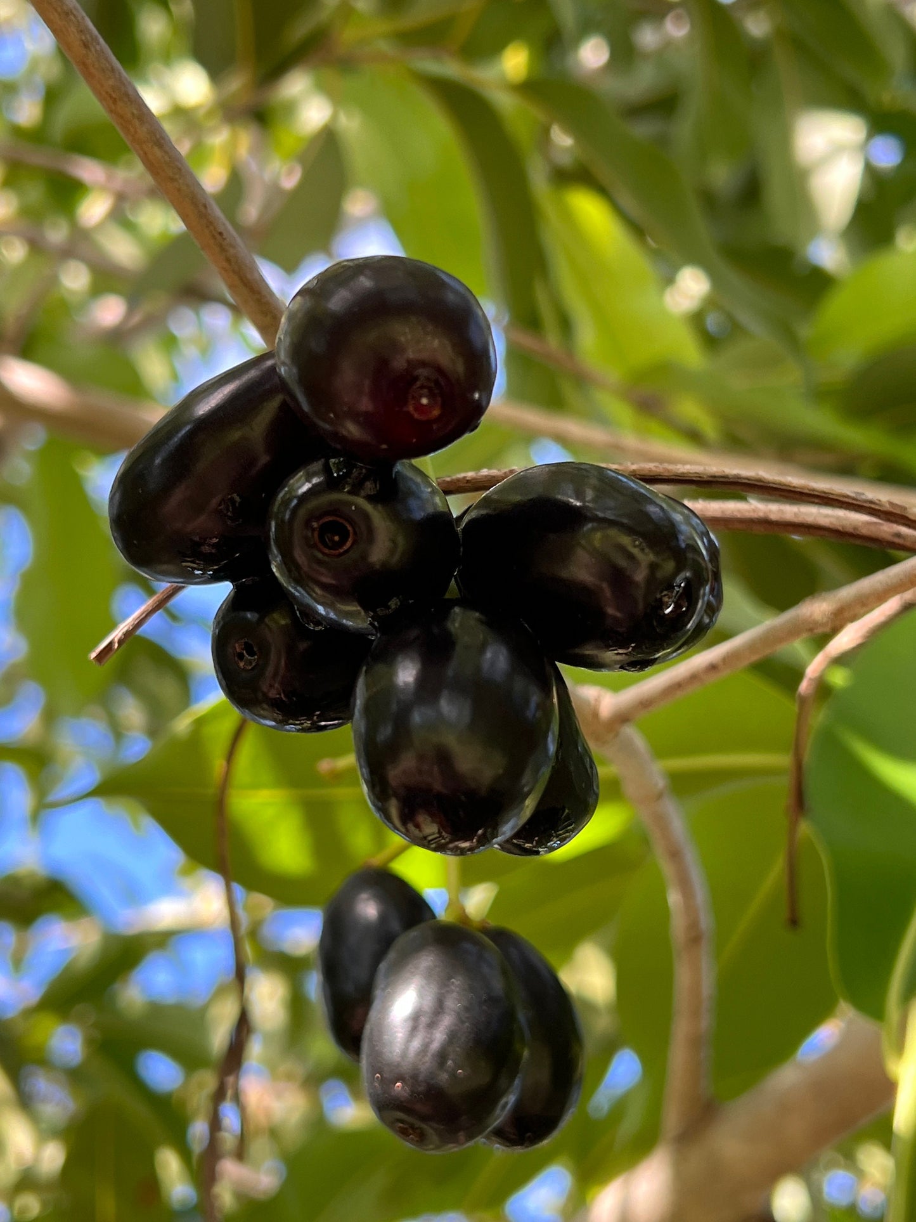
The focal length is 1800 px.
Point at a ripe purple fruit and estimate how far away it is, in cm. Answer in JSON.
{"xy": [593, 565], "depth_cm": 15.9}
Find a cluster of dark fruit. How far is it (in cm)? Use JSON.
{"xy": [399, 560], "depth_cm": 15.8}
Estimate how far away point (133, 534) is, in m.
0.16
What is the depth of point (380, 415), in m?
0.15
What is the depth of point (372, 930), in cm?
20.3
